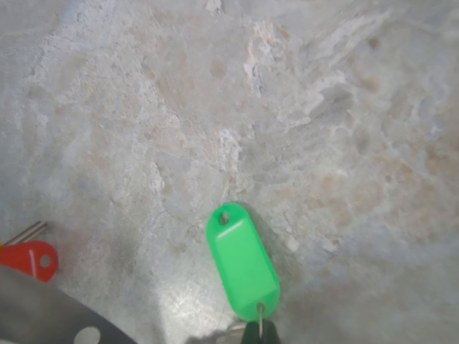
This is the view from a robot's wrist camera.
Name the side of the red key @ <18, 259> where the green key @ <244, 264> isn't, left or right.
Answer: left
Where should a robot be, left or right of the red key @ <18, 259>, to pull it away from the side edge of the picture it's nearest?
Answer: right
